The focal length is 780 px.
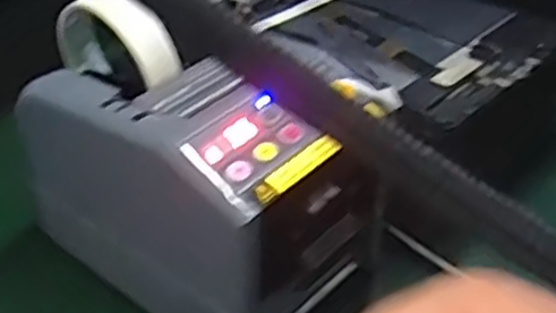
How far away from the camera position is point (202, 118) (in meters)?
0.347

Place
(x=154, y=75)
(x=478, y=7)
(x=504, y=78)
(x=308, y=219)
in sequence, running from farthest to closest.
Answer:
(x=478, y=7) > (x=504, y=78) > (x=154, y=75) > (x=308, y=219)

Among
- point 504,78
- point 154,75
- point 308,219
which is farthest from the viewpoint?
point 504,78

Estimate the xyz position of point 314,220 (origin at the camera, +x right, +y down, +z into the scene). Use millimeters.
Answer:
(16, 29, 360)

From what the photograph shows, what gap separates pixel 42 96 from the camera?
0.398 metres

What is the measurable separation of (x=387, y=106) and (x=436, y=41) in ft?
0.469

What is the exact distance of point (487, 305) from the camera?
0.727 feet

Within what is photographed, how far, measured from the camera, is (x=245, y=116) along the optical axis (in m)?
0.350

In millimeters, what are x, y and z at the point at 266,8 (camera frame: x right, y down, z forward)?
(-8, -104, 553)

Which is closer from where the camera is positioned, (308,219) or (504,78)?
(308,219)

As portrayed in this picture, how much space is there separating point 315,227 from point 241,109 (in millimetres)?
64

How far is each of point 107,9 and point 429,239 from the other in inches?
8.55

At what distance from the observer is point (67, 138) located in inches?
15.28

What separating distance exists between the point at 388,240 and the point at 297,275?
0.104m

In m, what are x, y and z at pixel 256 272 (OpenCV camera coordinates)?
(-0.010, 0.051, 0.343)

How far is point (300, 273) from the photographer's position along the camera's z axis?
0.369 m

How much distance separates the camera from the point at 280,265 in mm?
355

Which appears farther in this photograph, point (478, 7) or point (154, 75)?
point (478, 7)

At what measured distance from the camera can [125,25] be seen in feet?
1.291

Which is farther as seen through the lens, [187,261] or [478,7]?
[478,7]

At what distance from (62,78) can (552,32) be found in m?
0.301

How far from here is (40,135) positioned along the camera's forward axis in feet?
1.359

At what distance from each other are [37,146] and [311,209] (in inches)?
6.54
